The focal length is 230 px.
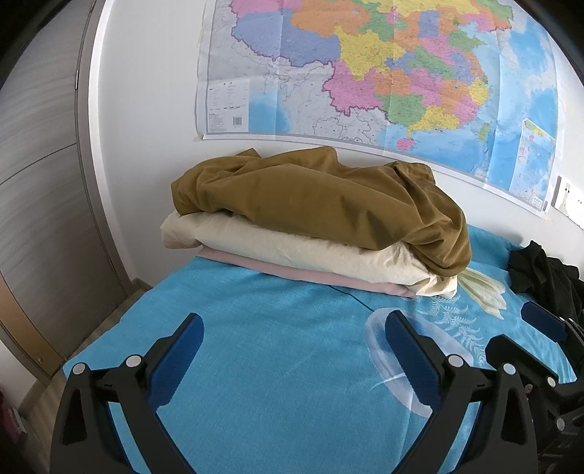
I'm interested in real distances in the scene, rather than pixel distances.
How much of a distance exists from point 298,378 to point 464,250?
25.5 cm

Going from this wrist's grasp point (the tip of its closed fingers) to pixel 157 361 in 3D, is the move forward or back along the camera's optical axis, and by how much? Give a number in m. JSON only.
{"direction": "back", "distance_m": 0.068}

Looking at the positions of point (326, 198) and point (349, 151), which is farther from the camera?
point (349, 151)

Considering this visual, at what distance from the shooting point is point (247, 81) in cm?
40.3

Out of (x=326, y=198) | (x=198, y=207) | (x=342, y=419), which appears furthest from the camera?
(x=198, y=207)

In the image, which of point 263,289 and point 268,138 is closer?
point 263,289

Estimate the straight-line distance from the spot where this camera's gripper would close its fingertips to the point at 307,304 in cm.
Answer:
13.8

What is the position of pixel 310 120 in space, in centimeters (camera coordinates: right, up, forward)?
(3.8, 27.8, 42.8)

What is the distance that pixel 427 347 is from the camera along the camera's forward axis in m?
0.070

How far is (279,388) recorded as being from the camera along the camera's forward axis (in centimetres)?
17.7

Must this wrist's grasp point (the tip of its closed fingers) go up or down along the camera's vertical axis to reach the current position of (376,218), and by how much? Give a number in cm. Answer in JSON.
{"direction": "up", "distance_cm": 6.7}

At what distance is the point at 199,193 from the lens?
30.8 cm

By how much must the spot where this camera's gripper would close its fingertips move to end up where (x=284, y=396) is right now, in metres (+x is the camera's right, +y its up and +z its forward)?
(-0.007, -0.097, 0.040)

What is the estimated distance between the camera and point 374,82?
33.4 centimetres

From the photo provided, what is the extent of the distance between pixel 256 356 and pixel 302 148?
431mm

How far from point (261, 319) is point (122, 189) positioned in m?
0.986

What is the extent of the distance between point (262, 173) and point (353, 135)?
25.9 cm

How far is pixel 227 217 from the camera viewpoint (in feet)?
1.038

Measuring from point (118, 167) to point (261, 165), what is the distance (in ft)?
2.714

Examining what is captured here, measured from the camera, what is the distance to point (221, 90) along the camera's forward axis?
1.417 ft

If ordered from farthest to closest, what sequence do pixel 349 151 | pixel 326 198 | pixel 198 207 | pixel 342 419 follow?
pixel 349 151, pixel 198 207, pixel 326 198, pixel 342 419

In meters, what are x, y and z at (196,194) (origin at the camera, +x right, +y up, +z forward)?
(-0.150, 0.085, 0.320)

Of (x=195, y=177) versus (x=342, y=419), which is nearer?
(x=342, y=419)

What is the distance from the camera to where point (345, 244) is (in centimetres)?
25.9

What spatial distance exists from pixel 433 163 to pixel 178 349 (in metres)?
0.523

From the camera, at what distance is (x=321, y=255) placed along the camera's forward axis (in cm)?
26.7

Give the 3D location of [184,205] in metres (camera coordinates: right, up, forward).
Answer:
(-0.180, 0.072, 0.338)
